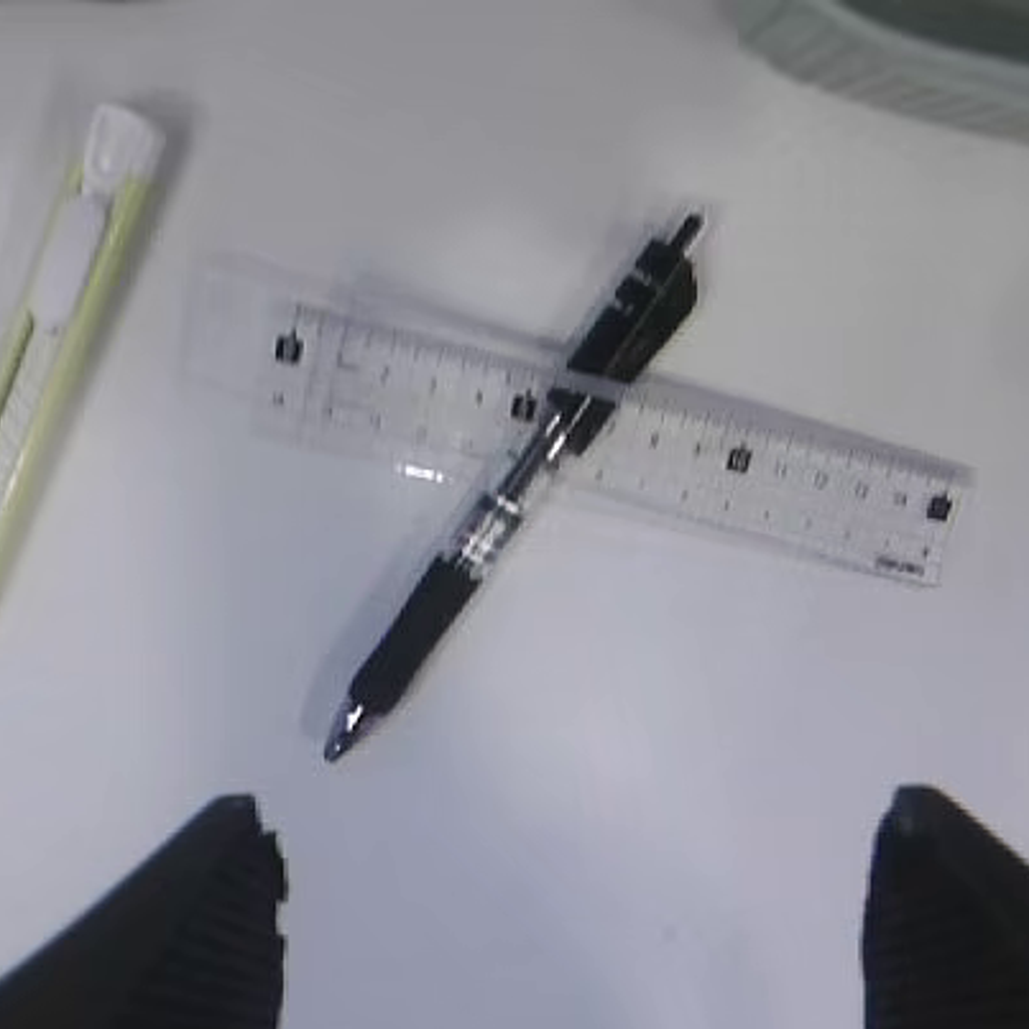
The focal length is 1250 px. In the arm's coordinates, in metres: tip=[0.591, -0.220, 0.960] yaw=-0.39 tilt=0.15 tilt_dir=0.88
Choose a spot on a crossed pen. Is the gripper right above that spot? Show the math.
Crossed pen: pixel (504, 499)
Going straight down, the gripper lands at: (521, 478)
Offset right in the picture ≈ -0.003 m
Offset up in the picture ≈ -0.005 m
Picture right, in the arm's axes = (cos(yaw), sin(yaw)) = (cos(-0.39), sin(-0.39)) = (0.925, -0.380)
Picture up, in the arm's axes = (-sin(yaw), cos(yaw)) = (0.380, 0.925)
Move = offset right · picture right + offset up · picture up = -0.003 · (0.925, -0.380) + (-0.005) · (0.380, 0.925) = (-0.005, -0.003) m
New position = tip + move = (0.591, -0.220) + (-0.005, -0.003) = (0.586, -0.223) m
Distance to move = √((-0.005)² + (-0.003)²) = 0.006 m
Lined up (within 0.02 m)? 0.006 < 0.02, so yes
